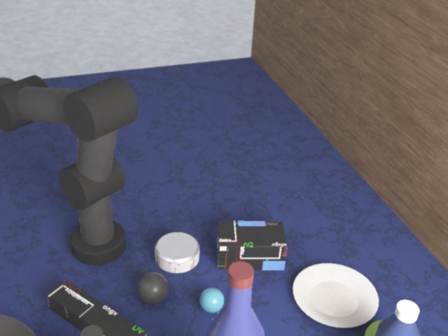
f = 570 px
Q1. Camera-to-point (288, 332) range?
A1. Roughly 98.4 centimeters from the viewpoint.

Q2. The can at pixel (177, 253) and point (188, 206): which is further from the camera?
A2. Point (188, 206) lies farther out.

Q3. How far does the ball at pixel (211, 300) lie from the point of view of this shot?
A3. Estimated at 98.5 centimeters.

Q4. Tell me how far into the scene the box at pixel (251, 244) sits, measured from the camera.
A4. The box at pixel (251, 244) sits about 107.0 centimeters away.

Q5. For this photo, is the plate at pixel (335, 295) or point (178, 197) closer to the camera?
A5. The plate at pixel (335, 295), I think.

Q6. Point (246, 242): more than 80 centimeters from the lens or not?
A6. Yes.

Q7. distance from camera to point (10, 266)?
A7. Roughly 107.9 centimeters.

